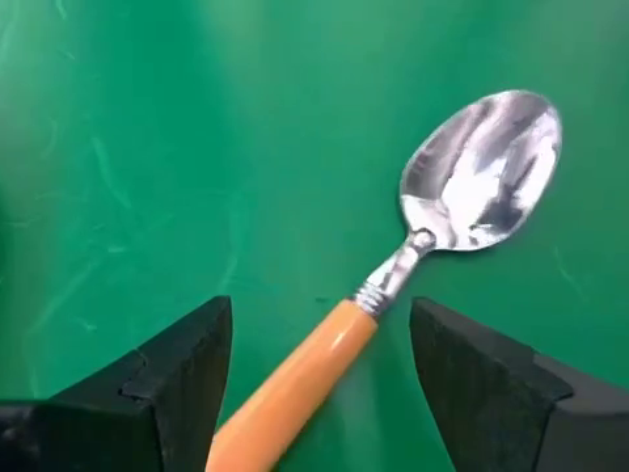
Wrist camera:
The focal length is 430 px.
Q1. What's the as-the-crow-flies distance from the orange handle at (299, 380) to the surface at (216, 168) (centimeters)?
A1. 7.7

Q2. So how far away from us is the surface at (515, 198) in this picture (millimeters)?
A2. 144

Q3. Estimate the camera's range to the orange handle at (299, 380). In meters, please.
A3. 0.114

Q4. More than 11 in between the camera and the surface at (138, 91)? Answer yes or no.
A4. No.

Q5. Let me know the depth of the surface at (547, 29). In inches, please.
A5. 7.2

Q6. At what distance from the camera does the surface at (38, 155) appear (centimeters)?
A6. 14.5

